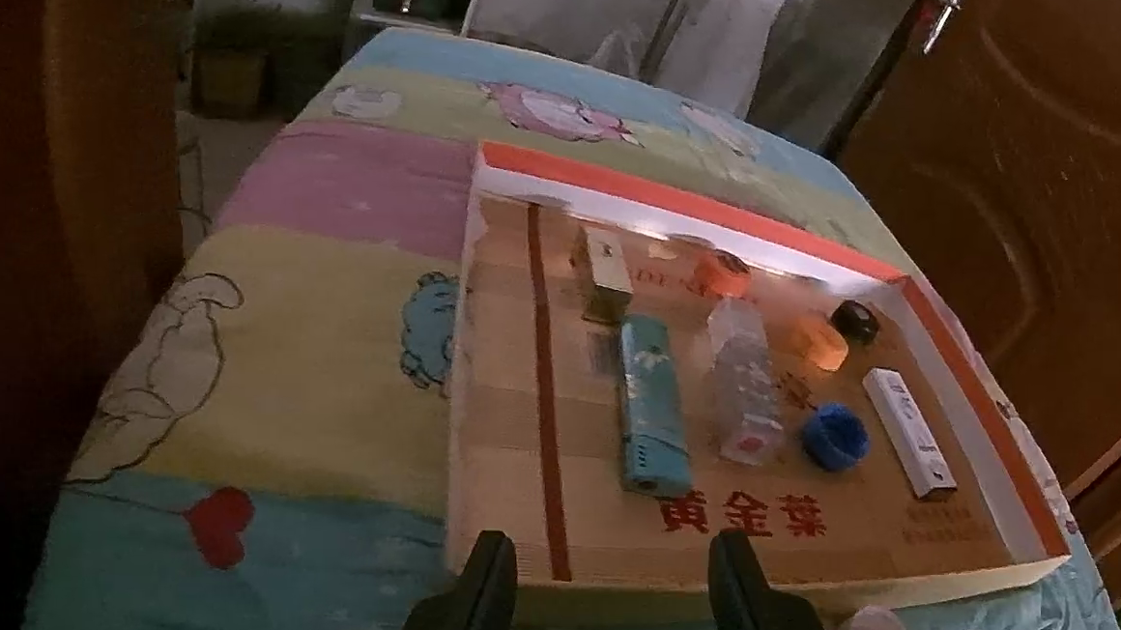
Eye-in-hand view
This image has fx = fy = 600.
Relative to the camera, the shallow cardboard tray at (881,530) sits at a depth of 24.0cm.
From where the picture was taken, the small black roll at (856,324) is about 33.9cm away.
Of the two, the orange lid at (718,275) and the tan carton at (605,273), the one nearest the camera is the tan carton.
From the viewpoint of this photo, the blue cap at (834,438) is 25.2cm away.
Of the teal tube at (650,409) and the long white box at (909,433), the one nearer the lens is the teal tube.
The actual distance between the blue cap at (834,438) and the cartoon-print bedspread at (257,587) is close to 23.0cm.
